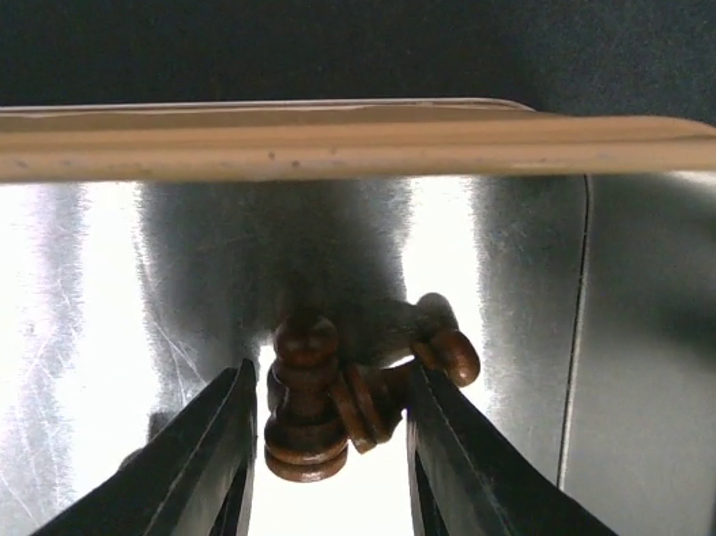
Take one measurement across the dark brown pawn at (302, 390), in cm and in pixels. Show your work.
Actual size: about 2.9 cm
Edge pixels: (299, 324), (308, 480)
Size in the image = sqrt((308 - 299)^2 + (480 - 324)^2) = 156 px
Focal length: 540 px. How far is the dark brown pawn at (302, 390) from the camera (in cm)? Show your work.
Distance = focal length * actual size / size in the image = 540 * 2.9 / 156 = 10.0 cm
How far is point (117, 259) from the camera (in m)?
0.096
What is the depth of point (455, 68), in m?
0.096
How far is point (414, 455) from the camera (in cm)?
8.6
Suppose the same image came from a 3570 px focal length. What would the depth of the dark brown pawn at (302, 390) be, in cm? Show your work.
Distance = focal length * actual size / size in the image = 3570 * 2.9 / 156 = 66.4 cm
